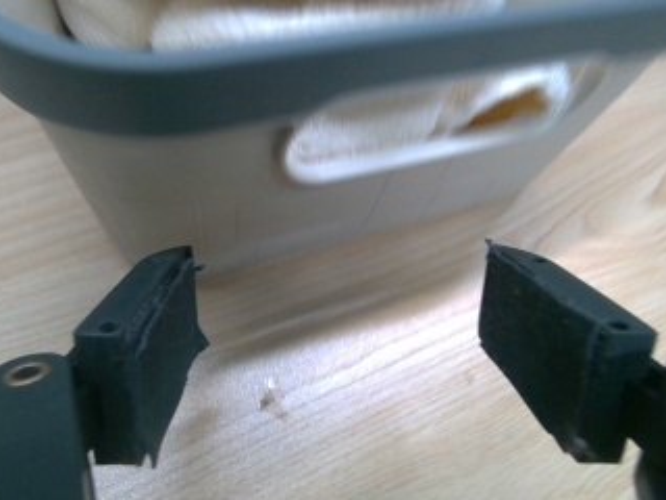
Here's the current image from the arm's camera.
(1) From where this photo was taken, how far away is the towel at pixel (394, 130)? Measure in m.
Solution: 0.113 metres.
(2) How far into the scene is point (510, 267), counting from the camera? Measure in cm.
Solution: 9.2 centimetres.
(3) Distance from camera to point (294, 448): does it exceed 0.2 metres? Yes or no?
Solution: No.
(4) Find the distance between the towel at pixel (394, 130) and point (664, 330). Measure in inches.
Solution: 5.0 inches.
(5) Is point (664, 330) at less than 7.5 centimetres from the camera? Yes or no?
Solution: No.
